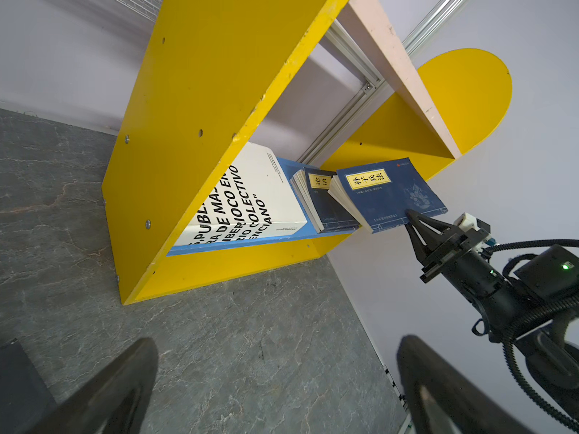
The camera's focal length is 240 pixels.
Q: distance between pixel 421,75 and the navy book near 320,203? In cm, please. Just the number.
34.0
Can you tell if the navy book near 320,203 is more than 90 centimetres away from the camera? (yes/no)
No
Pick the nearer of pixel 217,147 and pixel 18,319.
pixel 217,147
the depth at pixel 112,198? In cm, please. Just the number.
35.4
What's the range from the camera to pixel 399,395? In cm, please. Just the number.
64.3
What distance is pixel 453,368 from the camera at? In cm, please. Just the number.
7.9
Does pixel 23,32 or pixel 421,75 sit farther from the camera?
pixel 421,75
